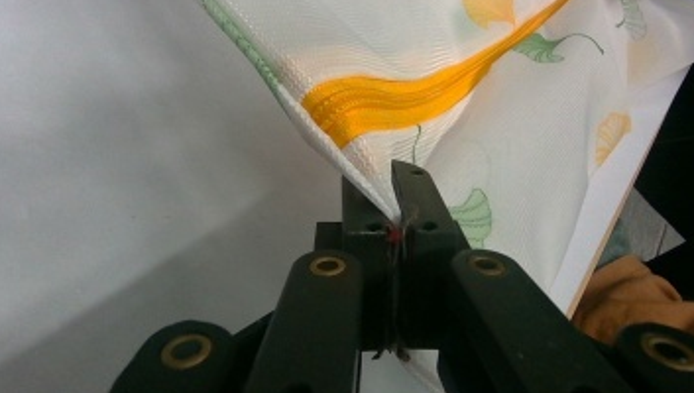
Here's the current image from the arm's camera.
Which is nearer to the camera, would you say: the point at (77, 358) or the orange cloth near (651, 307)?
The point at (77, 358)
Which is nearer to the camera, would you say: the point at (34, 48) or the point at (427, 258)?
The point at (427, 258)
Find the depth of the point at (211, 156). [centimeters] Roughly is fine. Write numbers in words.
Thirteen centimetres
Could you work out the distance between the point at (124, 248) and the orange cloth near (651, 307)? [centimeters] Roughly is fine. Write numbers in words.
Forty-six centimetres
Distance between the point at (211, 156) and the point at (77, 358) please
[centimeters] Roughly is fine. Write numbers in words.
Six centimetres
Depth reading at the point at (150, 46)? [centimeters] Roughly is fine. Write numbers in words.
Thirteen centimetres
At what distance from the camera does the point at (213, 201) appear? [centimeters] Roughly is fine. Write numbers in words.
Twelve centimetres
